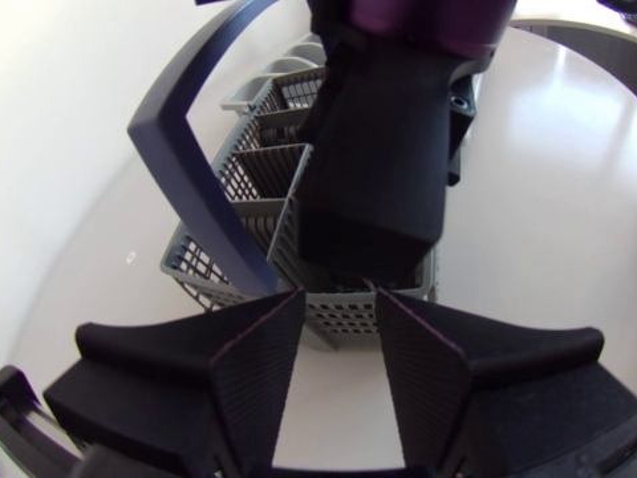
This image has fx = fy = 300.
The z-distance from the camera to the spot at pixel <515, 267> is 21.4 cm.
In this image, the depth of the spot at pixel <94, 166> is roughly 49.4 cm.
Of the spot at pixel <292, 84> and the spot at pixel <136, 49>, the one sitting further away is the spot at pixel <136, 49>.
distance from the spot at pixel <260, 387> to the spot at pixel <136, 49> is roughly 71.5 cm
The 3D distance between the spot at pixel <94, 166> and the spot at pixel <292, 84> comes to 49.8 cm.
Measured in 3D, the distance from the spot at pixel <458, 254> to the spot at pixel <154, 195> is 44.0 cm.
In this photo, of the spot at pixel <260, 387> and the spot at pixel <458, 254>, the more distant one is the spot at pixel <458, 254>.
The estimated depth of the spot at pixel <154, 195> from the camera is 43.4 cm.
